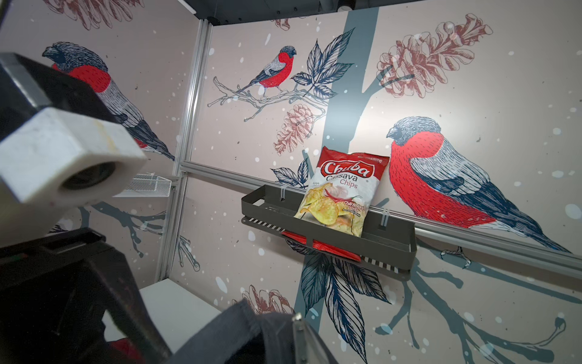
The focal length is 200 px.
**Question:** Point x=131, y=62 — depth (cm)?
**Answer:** ~62.2 cm

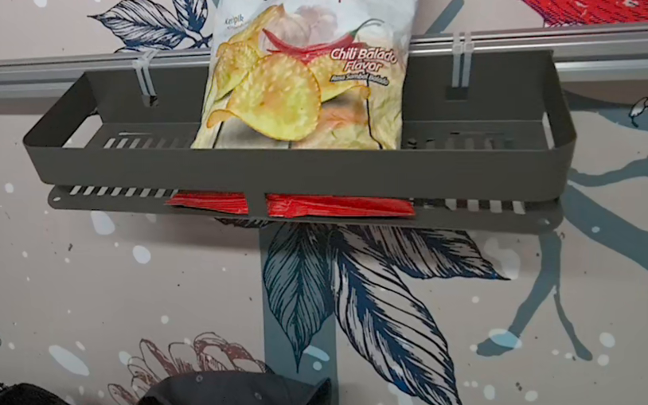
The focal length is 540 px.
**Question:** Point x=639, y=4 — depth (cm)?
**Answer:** ~47.1 cm

